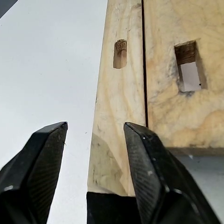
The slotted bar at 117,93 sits 11.2 centimetres from the camera.
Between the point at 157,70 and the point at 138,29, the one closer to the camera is the point at 157,70.
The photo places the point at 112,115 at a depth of 10.7 centimetres.
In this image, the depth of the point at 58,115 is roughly 14.1 centimetres.
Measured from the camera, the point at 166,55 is 10.8 centimetres away.
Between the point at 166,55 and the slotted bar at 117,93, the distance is 4.3 centimetres.
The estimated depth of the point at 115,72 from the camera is 12.0 centimetres.
